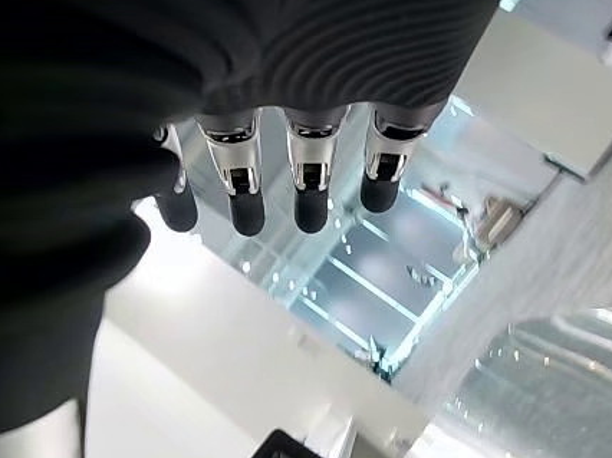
[request] distance camera the point at (167, 173)
Give it in meters. Reply in plain English.
[reply] It's roughly 0.065 m from the lens.
[request] How far away from the viewer does the point at (52, 114) sit (meters)? Reply in plain English.
[reply] Roughly 0.051 m from the viewpoint.
[request] Does the point at (161, 183) lie farther from the camera than the point at (332, 81)? Write 1 for yes and 0 for no.
[reply] 0
[request] What's the distance from my viewpoint to the point at (569, 409) (meters)? Reply in plain English.
[reply] About 0.259 m from the camera.
[request] Find the distance between the point at (194, 82) and the camera. Give it in meters. Reply in plain English.
[reply] The camera is 0.067 m from the point at (194, 82).
[request] Please report the distance between the lens and the point at (367, 65). Give it in meters. Reply in plain English.
[reply] Its depth is about 0.086 m.
[request] Please estimate how far the point at (367, 65) lies from the point at (167, 173). Give it in meters. Reply in plain English.
[reply] Estimated: 0.043 m.
